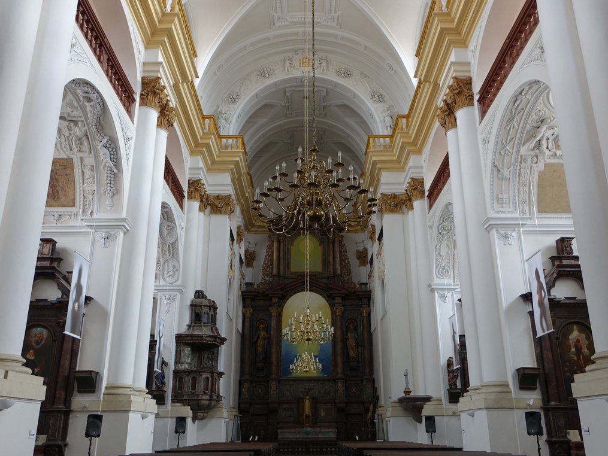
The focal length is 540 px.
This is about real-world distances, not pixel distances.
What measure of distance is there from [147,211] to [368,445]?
527cm

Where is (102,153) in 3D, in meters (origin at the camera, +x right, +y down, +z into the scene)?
(-3.12, -1.15, 8.42)

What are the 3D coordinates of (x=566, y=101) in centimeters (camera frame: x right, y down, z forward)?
(259, -125, 530)

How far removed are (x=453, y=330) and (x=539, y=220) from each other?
3911mm

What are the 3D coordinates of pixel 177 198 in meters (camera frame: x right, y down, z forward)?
(-2.94, -0.69, 12.63)

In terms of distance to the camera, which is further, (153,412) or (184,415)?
(184,415)

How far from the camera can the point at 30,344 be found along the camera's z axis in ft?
29.8

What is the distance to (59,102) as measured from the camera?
5503mm

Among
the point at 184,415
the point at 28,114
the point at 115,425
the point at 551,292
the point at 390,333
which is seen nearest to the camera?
the point at 28,114

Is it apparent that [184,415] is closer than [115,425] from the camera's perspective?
No

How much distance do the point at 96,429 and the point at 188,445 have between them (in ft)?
17.4

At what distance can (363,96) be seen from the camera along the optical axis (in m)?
16.5

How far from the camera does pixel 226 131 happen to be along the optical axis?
16.0 m

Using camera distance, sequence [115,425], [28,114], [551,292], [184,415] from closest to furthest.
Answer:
[28,114], [115,425], [551,292], [184,415]

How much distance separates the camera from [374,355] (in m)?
19.0

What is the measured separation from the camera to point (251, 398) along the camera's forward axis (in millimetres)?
18365

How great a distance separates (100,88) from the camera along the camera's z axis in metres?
7.75

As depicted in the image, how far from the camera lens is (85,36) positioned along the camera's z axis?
288 inches

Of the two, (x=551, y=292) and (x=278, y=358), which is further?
(x=278, y=358)

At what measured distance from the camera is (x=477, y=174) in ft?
29.3

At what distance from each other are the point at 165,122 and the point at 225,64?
595cm

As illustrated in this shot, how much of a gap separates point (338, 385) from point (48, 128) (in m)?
15.3

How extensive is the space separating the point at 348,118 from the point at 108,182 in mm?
11803
